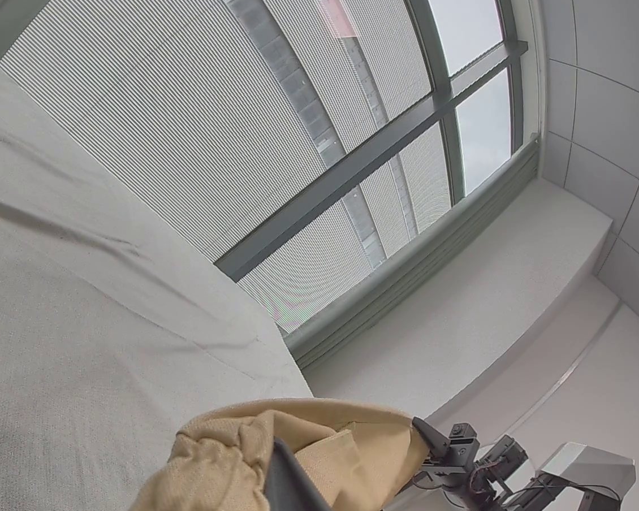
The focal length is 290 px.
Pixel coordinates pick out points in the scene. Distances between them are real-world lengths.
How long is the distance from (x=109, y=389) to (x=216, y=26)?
4.075 ft

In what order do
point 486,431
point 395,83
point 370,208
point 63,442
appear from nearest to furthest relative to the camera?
point 63,442 → point 395,83 → point 370,208 → point 486,431

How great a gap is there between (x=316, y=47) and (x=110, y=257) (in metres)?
1.23

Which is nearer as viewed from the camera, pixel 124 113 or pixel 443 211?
pixel 124 113

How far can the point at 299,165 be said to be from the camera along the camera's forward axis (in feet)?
4.84

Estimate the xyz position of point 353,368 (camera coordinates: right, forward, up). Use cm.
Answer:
(27.3, 207.6, -81.4)

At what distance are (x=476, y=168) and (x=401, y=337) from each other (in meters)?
1.40

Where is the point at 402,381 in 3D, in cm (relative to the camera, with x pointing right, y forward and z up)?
(61.0, 195.6, -85.2)

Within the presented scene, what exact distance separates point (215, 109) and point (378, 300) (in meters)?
1.58

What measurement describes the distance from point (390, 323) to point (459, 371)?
0.60 metres

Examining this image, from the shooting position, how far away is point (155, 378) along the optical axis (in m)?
0.38

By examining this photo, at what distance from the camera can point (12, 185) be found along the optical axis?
1.013 ft

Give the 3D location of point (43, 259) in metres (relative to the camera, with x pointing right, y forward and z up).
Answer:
(-0.394, 0.304, 0.003)

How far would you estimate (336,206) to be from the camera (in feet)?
5.34

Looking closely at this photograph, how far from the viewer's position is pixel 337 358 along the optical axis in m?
2.14

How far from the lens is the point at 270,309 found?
176.6cm

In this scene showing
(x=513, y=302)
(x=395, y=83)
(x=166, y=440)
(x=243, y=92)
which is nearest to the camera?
(x=166, y=440)

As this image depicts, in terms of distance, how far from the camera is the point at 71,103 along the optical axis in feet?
2.43

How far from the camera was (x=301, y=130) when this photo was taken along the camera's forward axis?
1371 millimetres

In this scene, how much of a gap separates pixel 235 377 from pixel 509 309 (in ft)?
6.93

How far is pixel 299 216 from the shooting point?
58.52 inches

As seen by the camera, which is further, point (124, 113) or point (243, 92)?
point (243, 92)

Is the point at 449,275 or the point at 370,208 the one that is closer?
the point at 370,208
